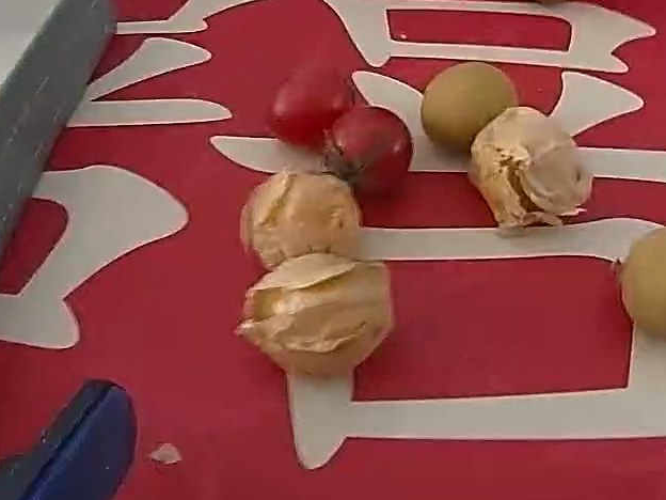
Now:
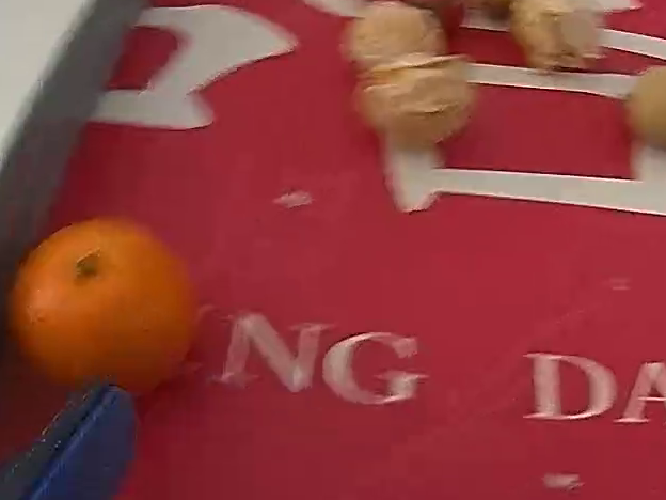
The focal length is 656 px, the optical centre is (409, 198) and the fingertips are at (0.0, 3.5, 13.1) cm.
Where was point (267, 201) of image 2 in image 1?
[136, 455]
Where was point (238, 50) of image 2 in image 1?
[124, 233]
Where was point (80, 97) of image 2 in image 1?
out of view
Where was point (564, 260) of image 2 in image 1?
out of view
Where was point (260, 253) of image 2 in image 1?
out of view
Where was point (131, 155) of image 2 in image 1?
[0, 384]
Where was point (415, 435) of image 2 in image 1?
out of view
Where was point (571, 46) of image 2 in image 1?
[539, 202]
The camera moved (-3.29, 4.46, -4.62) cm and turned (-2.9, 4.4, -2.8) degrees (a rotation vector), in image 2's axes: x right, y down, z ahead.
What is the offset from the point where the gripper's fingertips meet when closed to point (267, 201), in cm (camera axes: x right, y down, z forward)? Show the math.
In image 1: (136, 455)
Lens distortion: too large to triangulate
Depth ≈ 16.8 cm
Right of the camera = (x − centre x) × depth / focal length = (267 − 409) × 16.8 / 656 = -3.6 cm
Down from the camera = (y − centre y) × depth / focal length = (201 − 198) × 16.8 / 656 = 0.1 cm
Offset = (right, down, depth) − fingertips = (-3.6, 0.1, 16.8) − (0.0, 3.5, 13.1) = (-3.6, -3.4, 3.7) cm
Between the fingers? no
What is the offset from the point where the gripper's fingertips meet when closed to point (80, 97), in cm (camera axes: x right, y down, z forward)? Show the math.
In image 1: out of view, so can't triangulate
Depth ≈ 16.2 cm
Right of the camera ≈ -9.0 cm
Down from the camera ≈ -2.7 cm
Offset = (right, down, depth) − fingertips = (-9.0, -2.7, 16.2) − (0.0, 3.5, 13.1) = (-9.0, -6.2, 3.1) cm
Between the fingers? no
